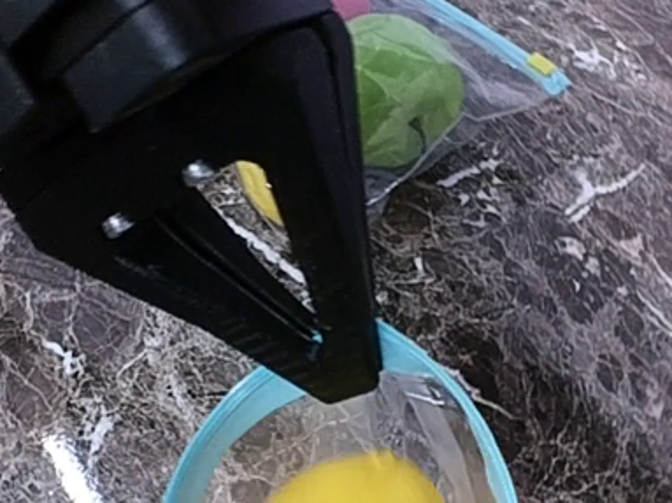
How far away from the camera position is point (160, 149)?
0.095 metres

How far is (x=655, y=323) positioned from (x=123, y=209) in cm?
26.5

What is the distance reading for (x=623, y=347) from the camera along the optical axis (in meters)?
0.267

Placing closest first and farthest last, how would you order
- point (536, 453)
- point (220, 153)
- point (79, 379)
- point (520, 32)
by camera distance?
point (220, 153)
point (536, 453)
point (79, 379)
point (520, 32)

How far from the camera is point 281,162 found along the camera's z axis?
0.315 ft

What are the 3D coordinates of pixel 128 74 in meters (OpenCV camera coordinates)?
(-0.024, -0.021, 0.067)

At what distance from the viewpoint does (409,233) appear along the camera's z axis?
0.307m

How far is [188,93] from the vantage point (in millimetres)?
89

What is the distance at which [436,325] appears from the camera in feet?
0.918

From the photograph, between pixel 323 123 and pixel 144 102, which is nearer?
pixel 144 102

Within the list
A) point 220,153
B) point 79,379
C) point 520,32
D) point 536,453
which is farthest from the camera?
point 520,32

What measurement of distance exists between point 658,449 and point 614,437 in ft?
0.077

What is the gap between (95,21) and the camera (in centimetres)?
6.4

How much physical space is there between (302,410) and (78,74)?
101 millimetres

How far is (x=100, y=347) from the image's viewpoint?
0.282 metres

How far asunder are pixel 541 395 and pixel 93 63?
0.244 m

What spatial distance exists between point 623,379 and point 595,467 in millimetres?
46

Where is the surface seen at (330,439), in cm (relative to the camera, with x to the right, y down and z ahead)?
(-0.1, 4.6, 14.2)

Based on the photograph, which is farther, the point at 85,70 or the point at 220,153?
the point at 220,153

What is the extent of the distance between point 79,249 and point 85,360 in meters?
0.194

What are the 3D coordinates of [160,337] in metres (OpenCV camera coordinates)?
(-0.086, 0.042, 0.284)

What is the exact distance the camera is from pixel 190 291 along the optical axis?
118 mm

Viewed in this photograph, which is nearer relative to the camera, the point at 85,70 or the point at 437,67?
the point at 85,70
